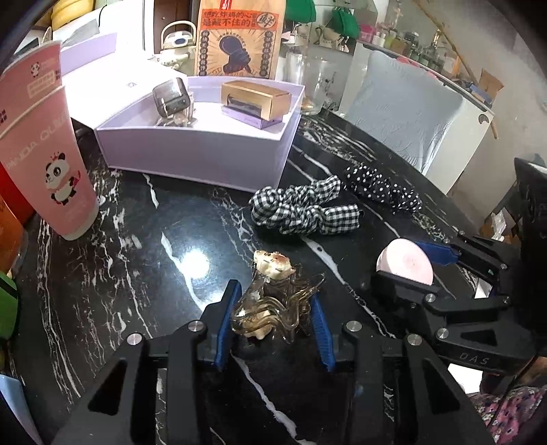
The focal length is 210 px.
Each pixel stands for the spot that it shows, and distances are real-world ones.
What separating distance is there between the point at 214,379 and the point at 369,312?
0.378ft

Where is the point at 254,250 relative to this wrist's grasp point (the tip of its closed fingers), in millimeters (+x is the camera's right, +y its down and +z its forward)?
(-14, -21, 27)

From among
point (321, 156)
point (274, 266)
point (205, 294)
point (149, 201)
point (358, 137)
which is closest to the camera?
point (274, 266)

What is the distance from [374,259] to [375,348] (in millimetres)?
116

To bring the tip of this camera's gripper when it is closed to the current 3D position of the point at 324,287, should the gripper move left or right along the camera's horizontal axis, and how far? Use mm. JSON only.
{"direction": "right", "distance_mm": 38}

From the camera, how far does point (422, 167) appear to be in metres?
0.626

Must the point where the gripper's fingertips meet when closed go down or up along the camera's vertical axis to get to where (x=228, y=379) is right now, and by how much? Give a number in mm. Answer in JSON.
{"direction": "down", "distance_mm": 53}

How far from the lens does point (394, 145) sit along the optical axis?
26.35 inches

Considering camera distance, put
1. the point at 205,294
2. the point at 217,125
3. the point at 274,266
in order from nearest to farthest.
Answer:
the point at 274,266
the point at 205,294
the point at 217,125

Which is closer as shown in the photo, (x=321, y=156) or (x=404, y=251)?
(x=404, y=251)

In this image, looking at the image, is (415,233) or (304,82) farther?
(304,82)

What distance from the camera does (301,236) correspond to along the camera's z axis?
0.170 m

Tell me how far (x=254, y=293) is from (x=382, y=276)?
3.48 inches

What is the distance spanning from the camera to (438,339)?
2.79 inches

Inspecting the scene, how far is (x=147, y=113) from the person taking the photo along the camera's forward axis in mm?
236

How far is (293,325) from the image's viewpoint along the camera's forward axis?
0.330ft

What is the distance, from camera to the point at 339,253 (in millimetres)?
164

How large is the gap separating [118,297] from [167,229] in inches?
2.77

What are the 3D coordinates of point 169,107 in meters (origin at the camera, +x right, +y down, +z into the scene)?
(-0.131, -0.157, 0.209)

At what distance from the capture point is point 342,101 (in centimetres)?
149.9

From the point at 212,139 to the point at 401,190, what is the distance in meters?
0.193

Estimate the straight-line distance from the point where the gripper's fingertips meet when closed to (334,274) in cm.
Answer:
5.2

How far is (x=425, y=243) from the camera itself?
14.5cm

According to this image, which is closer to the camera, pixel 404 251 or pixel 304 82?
pixel 404 251

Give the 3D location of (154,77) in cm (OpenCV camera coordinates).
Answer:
(-20.0, -26.2, 24.1)

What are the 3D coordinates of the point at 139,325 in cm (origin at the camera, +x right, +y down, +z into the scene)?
(-9.0, 6.3, 11.1)

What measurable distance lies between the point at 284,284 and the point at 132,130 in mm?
199
